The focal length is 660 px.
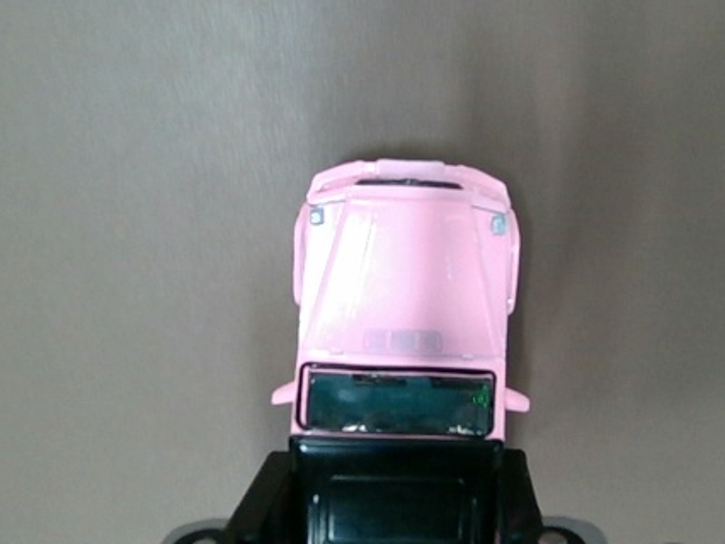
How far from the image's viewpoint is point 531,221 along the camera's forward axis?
0.17 metres

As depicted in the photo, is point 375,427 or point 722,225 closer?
point 375,427

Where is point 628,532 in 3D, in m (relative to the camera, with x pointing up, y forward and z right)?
(-0.079, 0.195, 0.080)

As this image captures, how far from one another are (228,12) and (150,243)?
63 millimetres

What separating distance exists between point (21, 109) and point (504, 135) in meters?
0.12

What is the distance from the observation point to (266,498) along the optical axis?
5.55 inches

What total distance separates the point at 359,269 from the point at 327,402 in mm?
28

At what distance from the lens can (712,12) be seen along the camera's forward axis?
0.15 metres

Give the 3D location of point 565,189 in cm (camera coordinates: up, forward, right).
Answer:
(2.1, 16.7, 5.3)

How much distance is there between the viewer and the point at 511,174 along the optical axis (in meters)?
0.17

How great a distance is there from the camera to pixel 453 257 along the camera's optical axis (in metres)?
0.14

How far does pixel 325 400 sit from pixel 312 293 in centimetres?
2.3

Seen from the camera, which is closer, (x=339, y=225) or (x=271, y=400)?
(x=339, y=225)

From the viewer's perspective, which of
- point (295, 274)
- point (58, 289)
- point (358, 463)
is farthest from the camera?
point (58, 289)

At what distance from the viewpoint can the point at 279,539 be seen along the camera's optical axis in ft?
0.48

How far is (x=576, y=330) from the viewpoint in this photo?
0.583 feet

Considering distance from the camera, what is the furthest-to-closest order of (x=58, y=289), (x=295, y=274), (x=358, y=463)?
(x=58, y=289), (x=295, y=274), (x=358, y=463)

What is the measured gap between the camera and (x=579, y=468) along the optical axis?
0.622 feet

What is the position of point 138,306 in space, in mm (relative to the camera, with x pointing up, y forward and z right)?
(-9, 187, -60)

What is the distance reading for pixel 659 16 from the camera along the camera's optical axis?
0.499 ft

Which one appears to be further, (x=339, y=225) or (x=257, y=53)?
(x=257, y=53)

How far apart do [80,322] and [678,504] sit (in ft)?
0.59

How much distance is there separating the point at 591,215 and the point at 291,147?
0.08 metres
